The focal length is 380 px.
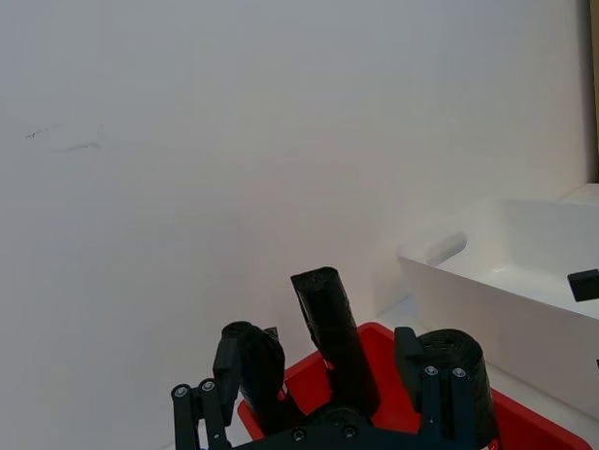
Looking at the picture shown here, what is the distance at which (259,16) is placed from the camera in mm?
434

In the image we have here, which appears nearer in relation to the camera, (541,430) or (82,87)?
(541,430)

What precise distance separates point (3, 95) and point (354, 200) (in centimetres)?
40.0

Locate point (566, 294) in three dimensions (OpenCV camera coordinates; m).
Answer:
(0.345, 0.090, 0.490)

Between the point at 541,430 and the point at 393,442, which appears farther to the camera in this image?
the point at 541,430

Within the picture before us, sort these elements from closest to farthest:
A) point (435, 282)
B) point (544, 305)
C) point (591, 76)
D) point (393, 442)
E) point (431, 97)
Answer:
point (393, 442), point (544, 305), point (435, 282), point (431, 97), point (591, 76)

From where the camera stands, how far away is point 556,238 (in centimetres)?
49.3

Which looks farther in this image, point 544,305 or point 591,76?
point 591,76

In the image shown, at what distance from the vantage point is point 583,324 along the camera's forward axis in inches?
11.79

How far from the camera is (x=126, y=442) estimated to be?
0.436 meters

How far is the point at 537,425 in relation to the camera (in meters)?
0.272

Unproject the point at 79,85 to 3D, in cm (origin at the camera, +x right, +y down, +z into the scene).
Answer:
(-21.6, -13.7, 37.0)

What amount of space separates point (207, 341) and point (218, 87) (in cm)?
29.7

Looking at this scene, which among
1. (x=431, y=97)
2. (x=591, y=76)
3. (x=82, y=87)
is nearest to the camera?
(x=82, y=87)

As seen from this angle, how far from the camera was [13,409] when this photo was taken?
1.256ft

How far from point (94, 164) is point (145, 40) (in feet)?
0.452

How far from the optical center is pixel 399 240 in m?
0.571

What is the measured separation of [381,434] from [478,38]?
0.628 m

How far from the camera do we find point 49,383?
394 millimetres

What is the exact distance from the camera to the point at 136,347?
427mm

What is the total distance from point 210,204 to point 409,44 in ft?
1.161

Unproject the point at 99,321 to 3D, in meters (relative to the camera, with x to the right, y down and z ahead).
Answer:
(-0.213, 0.102, 0.407)

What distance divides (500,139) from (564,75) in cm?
19.8
